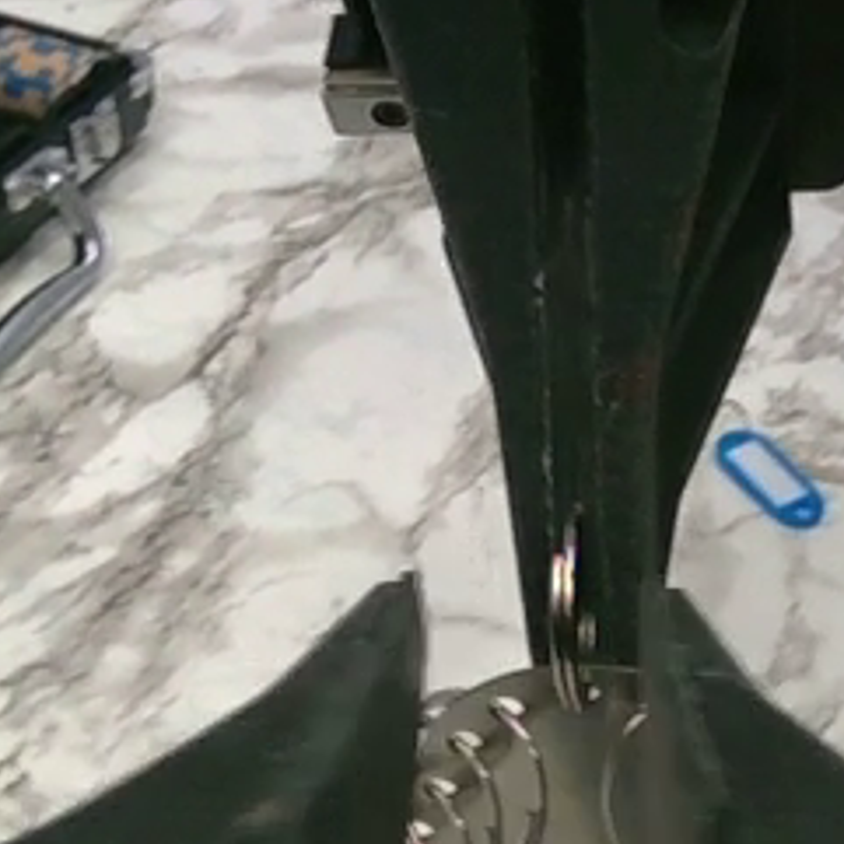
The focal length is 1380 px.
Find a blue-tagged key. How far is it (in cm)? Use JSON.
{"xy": [765, 471], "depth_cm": 49.3}
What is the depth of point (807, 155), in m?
0.19
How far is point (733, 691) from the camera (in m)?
0.11
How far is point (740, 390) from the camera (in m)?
0.53
